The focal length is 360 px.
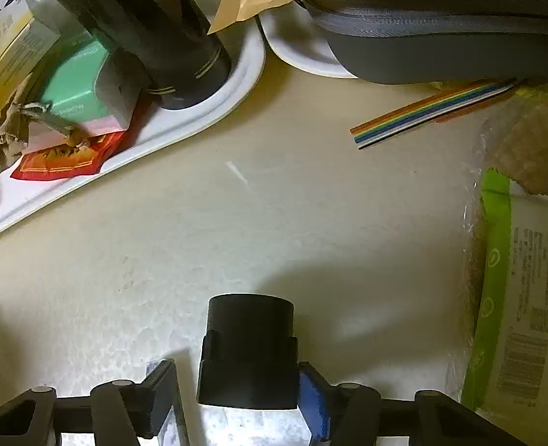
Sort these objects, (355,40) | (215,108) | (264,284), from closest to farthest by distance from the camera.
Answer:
(355,40) < (264,284) < (215,108)

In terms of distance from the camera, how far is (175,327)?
0.621ft

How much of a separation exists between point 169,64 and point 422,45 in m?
0.148

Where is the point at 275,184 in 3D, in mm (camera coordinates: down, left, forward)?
(-22, -1, 203)

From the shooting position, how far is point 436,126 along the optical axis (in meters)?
0.189

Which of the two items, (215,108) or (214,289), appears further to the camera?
(215,108)

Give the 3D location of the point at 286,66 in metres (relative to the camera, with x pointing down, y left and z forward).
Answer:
(-0.108, -0.010, 0.236)

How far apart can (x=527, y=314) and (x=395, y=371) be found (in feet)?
0.221

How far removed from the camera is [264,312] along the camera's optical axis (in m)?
0.143

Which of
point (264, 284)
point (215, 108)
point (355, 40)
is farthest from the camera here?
point (215, 108)

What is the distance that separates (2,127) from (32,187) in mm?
96

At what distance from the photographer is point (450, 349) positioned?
147 mm

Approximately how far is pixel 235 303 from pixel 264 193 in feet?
0.254

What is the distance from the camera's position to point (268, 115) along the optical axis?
0.733 feet

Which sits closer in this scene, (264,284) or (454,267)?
(454,267)

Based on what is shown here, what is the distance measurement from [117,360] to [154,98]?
178 mm

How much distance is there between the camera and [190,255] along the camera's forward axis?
20.3 centimetres

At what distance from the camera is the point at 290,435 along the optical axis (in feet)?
0.499

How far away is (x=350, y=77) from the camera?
198 mm

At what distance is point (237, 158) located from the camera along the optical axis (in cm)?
21.7

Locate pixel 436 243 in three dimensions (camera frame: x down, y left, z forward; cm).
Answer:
(0.8, -8.0, 16.7)

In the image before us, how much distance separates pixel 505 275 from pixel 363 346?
0.242 ft
